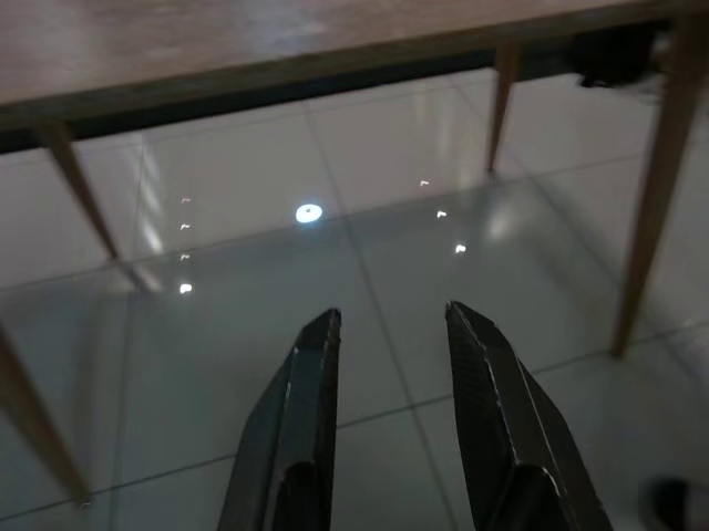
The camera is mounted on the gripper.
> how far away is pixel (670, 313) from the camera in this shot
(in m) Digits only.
0.924
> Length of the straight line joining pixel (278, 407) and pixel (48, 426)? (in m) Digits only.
0.827
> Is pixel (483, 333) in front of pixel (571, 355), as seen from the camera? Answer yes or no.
Yes.
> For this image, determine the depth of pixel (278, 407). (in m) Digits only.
0.074
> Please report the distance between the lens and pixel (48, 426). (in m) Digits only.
0.711
